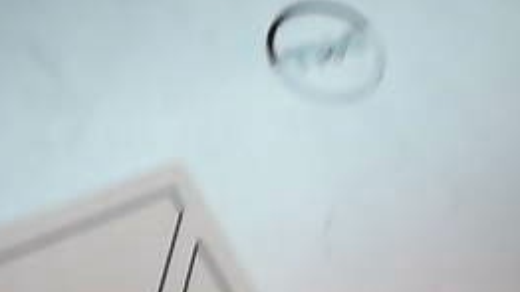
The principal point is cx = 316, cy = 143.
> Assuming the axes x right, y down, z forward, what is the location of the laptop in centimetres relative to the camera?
(1.9, -4.2, 31.3)
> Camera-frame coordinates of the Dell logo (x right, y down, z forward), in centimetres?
(0.3, -3.1, 30.1)
